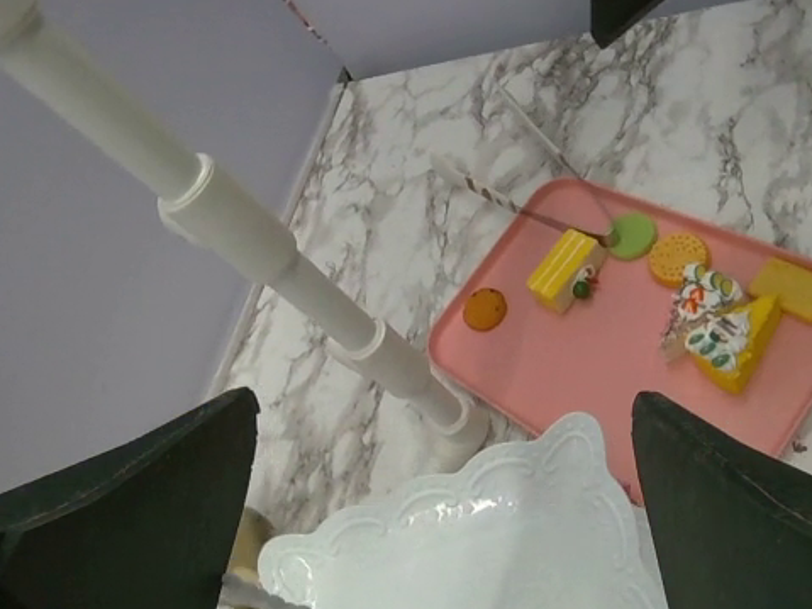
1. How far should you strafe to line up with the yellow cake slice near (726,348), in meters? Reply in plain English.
The lateral shift required before the jaws line up with the yellow cake slice near (726,348) is 0.180 m to the right.
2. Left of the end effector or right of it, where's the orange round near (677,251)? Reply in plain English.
For alignment with the orange round near (677,251), the direction of travel is right.
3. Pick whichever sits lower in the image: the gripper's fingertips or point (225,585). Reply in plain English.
Point (225,585) is lower in the image.
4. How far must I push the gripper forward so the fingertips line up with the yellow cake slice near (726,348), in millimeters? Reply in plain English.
Along where the gripper points, the separation between its tips and the yellow cake slice near (726,348) is 197 mm.
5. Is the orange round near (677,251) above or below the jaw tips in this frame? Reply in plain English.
The orange round near (677,251) appears above the jaw tips in the frame.
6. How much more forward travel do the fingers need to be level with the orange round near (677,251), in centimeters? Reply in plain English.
The gripper's remaining advance to be level with the orange round near (677,251) is 30.8 cm.
